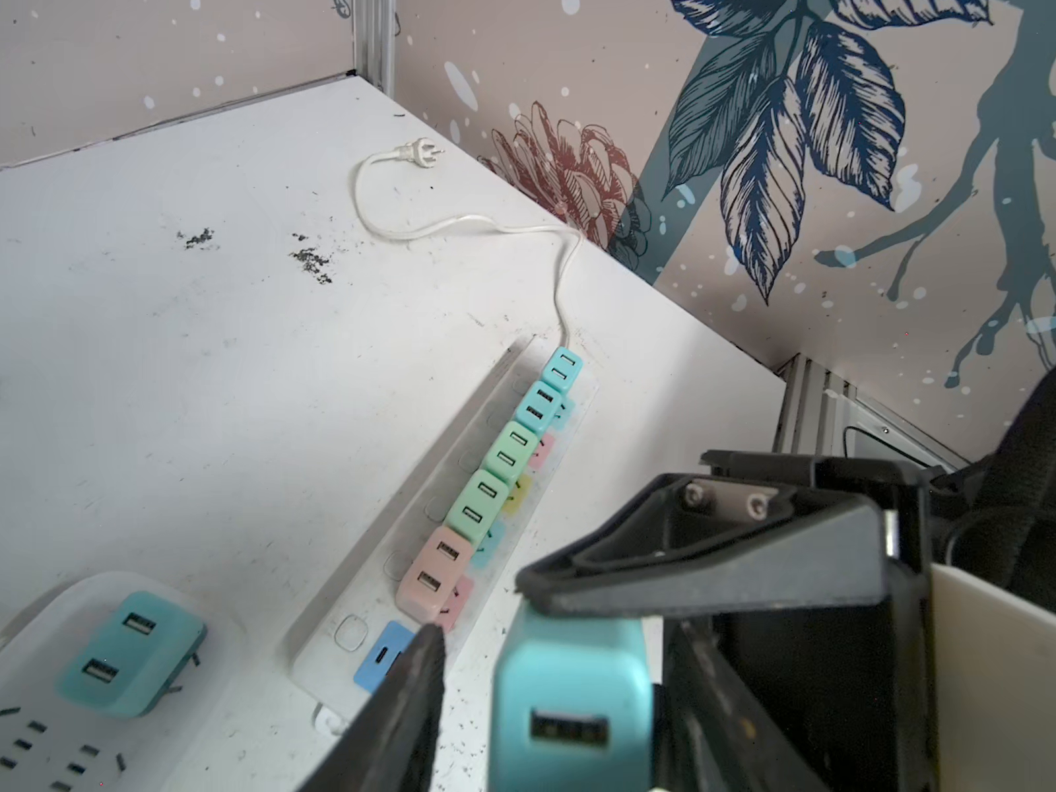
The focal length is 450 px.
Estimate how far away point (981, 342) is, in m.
0.503
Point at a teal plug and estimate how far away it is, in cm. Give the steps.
Position in the image: (131, 655)
Edge pixels: (97, 631), (169, 686)
Apparent span = √((169 − 97)² + (686 − 631)²) = 91 px
Actual span ≈ 4.1 cm
Distance from the camera = focal length × actual span / apparent span = 450 × 4.1 / 91 = 20.3 cm
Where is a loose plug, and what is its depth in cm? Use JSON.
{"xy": [416, 152], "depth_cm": 54.1}
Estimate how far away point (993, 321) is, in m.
0.484
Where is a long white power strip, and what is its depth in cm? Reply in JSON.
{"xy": [365, 583], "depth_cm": 27.4}
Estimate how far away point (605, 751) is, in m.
0.070
